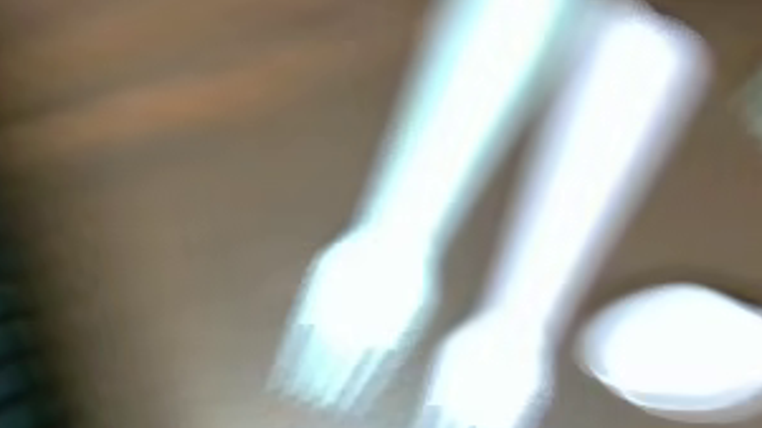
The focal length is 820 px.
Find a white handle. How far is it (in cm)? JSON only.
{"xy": [634, 89], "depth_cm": 24.7}
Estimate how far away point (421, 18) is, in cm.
24.8
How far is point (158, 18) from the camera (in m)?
0.255
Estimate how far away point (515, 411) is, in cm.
26.8
